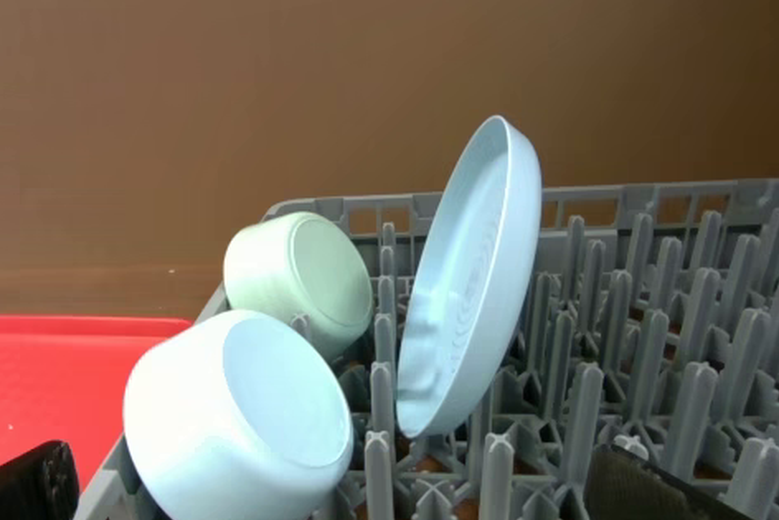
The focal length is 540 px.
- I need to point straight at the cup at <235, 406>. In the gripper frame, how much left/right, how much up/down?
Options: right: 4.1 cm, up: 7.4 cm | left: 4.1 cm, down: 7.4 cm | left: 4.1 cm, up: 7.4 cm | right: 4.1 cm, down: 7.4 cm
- left: 4.1 cm, down: 7.4 cm
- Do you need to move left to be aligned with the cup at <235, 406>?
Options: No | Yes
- Yes
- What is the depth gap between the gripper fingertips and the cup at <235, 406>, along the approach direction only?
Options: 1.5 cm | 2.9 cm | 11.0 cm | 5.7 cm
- 11.0 cm
